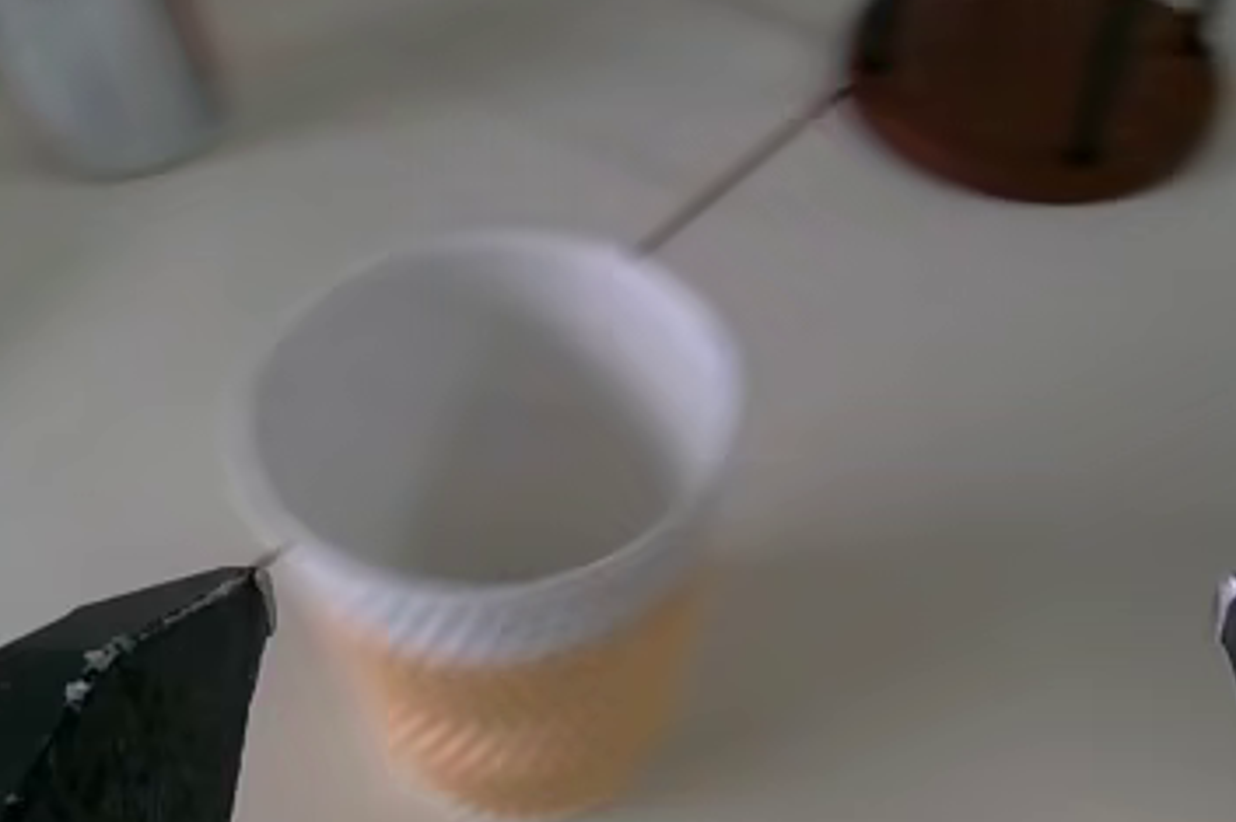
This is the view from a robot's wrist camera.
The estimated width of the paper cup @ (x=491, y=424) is 6.8 cm.
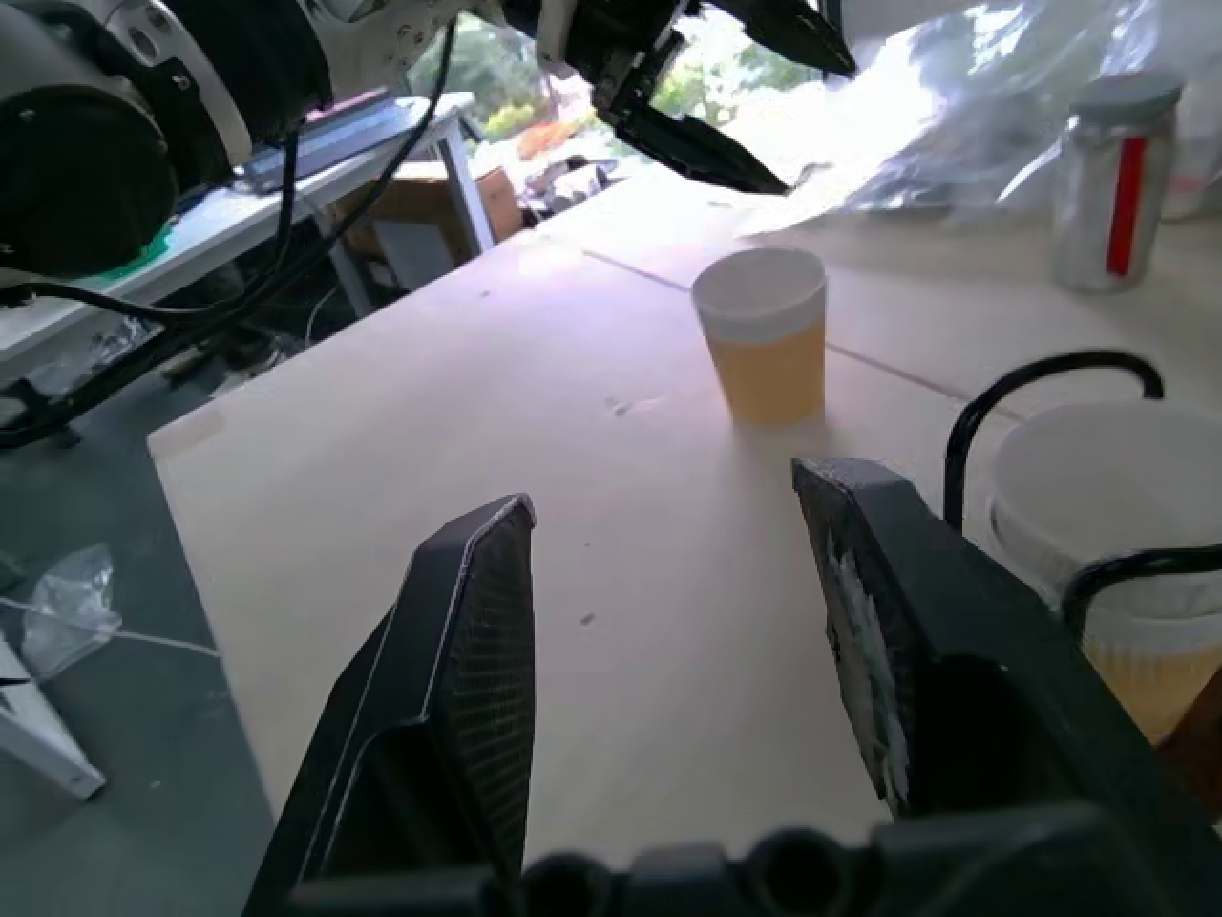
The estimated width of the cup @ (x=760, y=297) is 6.2 cm.
